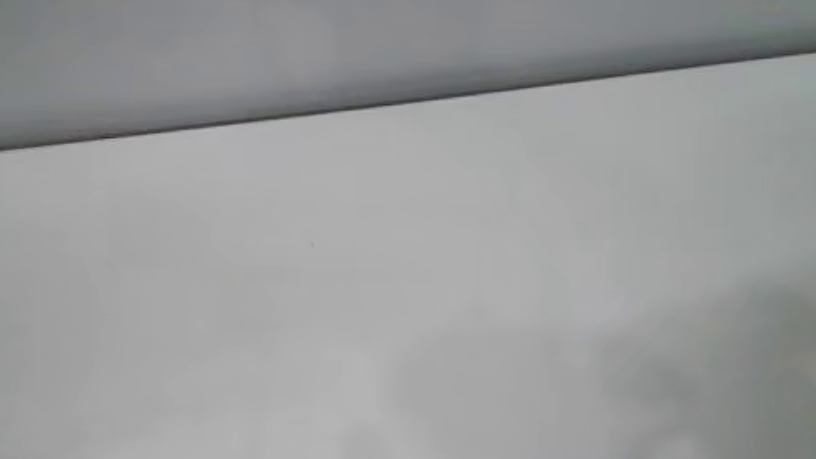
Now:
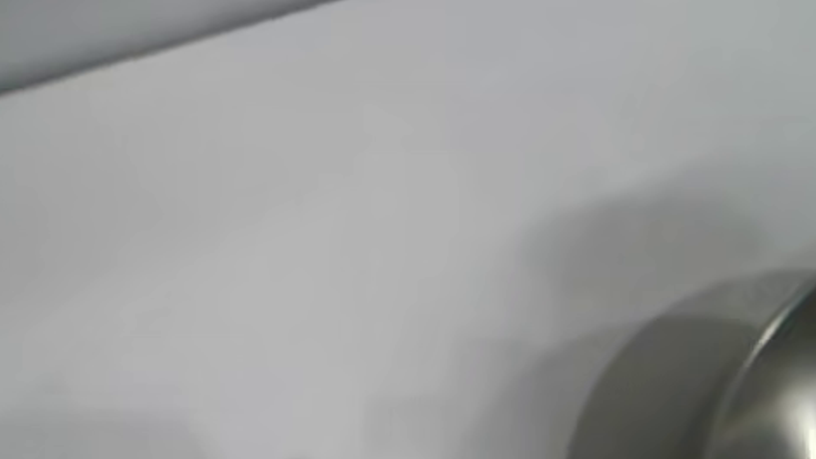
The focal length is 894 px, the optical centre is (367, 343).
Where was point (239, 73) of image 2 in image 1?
[159, 212]
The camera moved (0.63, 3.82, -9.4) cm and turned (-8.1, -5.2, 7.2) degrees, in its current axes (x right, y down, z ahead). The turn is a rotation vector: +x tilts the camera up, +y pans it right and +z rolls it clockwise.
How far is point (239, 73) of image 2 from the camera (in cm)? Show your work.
In image 1: (159, 212)
Lens distortion: small
Corrected for the turn = (159, 212) rotated by (8.1, 5.2, -7.2) degrees = (215, 106)
Parallax in y = 106 - 73 = 33 px
Pixels from centre = 106 - 343 = -237 px
Depth = (focal length * move down - pixels from centre * move ahead) / parallax = (894 * 3.82 - (-237) * (-9.4)) / 33 = (3415.08 - 2227.8) / 33 = 1187.28 / 33 = 36.0 cm
